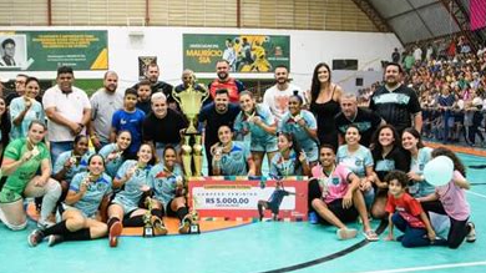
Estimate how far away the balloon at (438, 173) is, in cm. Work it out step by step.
Edges: (438, 156), (438, 187)
Actual size ≈ 25.9 cm
Apparent size = 187 - 156 = 31 px
Focal length ≈ 460 px
Distance from the camera = focal length · actual size / apparent size = 460 · 25.9 / 31 = 384.3 cm
